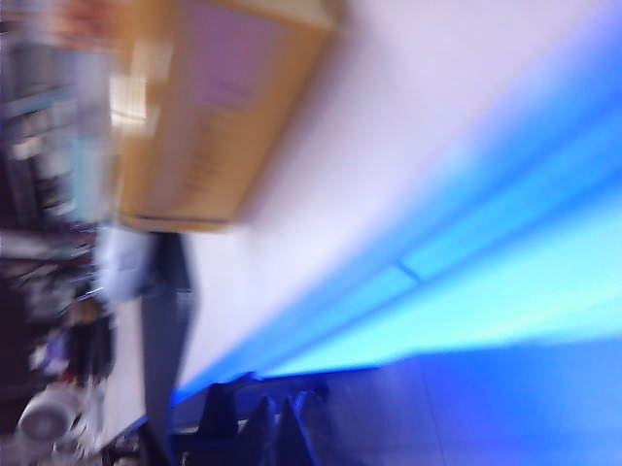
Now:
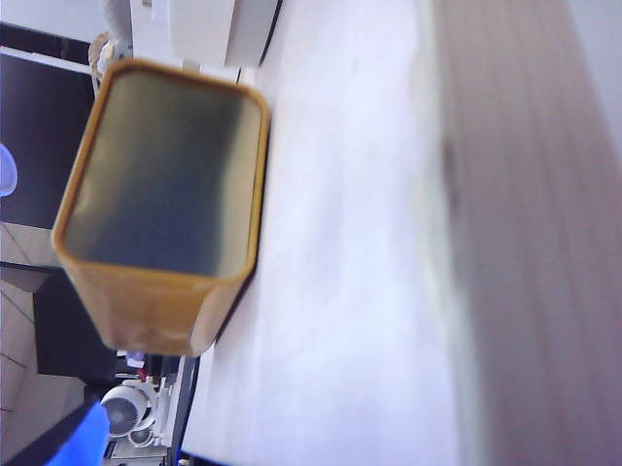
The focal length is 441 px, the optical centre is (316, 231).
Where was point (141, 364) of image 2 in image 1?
[65, 364]
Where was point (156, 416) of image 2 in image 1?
[89, 418]
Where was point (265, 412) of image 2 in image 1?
[491, 66]
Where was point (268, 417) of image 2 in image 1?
[506, 60]
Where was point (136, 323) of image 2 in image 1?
[195, 151]
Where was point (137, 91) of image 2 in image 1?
out of view
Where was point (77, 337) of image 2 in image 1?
out of view
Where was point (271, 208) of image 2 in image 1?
out of view
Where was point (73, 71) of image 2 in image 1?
out of view
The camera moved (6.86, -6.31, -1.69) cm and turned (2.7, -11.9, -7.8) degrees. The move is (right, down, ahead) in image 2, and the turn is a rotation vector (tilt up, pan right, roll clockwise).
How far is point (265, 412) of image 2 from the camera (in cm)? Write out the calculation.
In image 1: (491, 66)
Lens distortion: small
Without the rotation = (491, 66) rotated by (-2.7, 11.9, 7.8) degrees = (627, 105)
Shift in x = 627 - 265 = 362 px
Pixels from centre = 627 - 316 = 311 px
Depth = (focal length * move right - pixels from centre * move ahead) / shift = (441 * 6.86 - 311 * (-1.69)) / 362 = (3025.26 - (-525.59)) / 362 = 3550.85 / 362 = 9.8 cm
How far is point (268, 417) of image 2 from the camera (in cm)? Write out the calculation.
In image 1: (506, 60)
Lens distortion: small
Without the rotation = (506, 60) rotated by (-2.7, 11.9, 7.8) degrees = (646, 100)
Shift in x = 646 - 268 = 378 px
Pixels from centre = 646 - 316 = 330 px
Depth = (focal length * move right - pixels from centre * move ahead) / shift = (441 * 6.86 - 330 * (-1.69)) / 378 = (3025.26 - (-557.7)) / 378 = 3582.96 / 378 = 9.5 cm
